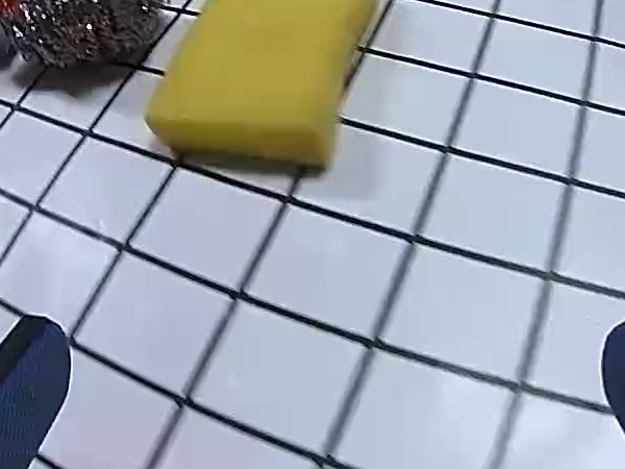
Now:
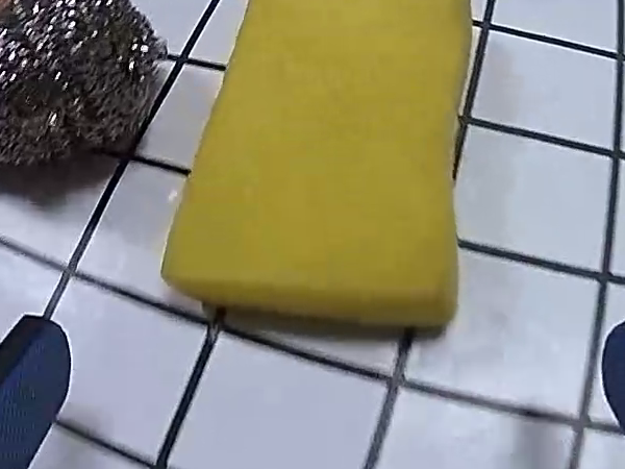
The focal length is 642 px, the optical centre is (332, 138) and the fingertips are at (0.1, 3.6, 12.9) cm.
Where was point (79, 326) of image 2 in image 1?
[88, 164]
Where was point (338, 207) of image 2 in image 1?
[255, 80]
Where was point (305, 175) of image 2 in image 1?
[239, 62]
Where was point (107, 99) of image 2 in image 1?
[125, 18]
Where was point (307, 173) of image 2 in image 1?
[240, 61]
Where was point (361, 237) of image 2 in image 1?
[267, 95]
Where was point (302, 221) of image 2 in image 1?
[231, 88]
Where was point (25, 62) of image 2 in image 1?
out of view
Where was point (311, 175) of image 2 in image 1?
[243, 62]
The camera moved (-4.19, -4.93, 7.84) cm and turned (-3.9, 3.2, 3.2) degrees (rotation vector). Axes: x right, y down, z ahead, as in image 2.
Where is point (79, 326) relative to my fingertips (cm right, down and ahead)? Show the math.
Match in image 1: (88, 164)
Lens distortion: too large to triangulate
Depth by eye ≈ 15.4 cm
Right of the camera ≈ -6.6 cm
Down from the camera ≈ 4.9 cm
From the fingertips = (right, down, depth) − fingertips = (-6.6, 4.9, 15.4) − (0.1, 3.6, 12.9) = (-6.7, 1.3, 2.5) cm
Between the fingers? no
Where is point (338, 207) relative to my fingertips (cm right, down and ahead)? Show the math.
Match in image 1: (255, 80)
Lens distortion: small
With the camera's turn undone = (255, 80) rotated by (3.9, -3.2, -3.2) degrees = (213, 40)
Parallax in y = 40 − 207 = -167 px
Pixels from centre = 40 − 138 = -98 px
Depth = (focal length × move down − pixels from centre × move ahead) / parallax = (642 × (-4.93) − (-98) × 7.84) / (-167) = (-3165.06 − (-768.32)) / (-167) = -2396.74 / (-167) = 14.4 cm
Right of the camera = (x − centre x) × depth / focal length = (338 − 332) × 14.4 / 642 = 0.1 cm
Down from the camera = (y − centre y) × depth / focal length = (207 − 138) × 14.4 / 642 = 1.5 cm
From the fingertips = (right, down, depth) − fingertips = (0.1, 1.5, 14.4) − (0.1, 3.6, 12.9) = (0.0, -2.1, 1.5) cm
Between the fingers? no
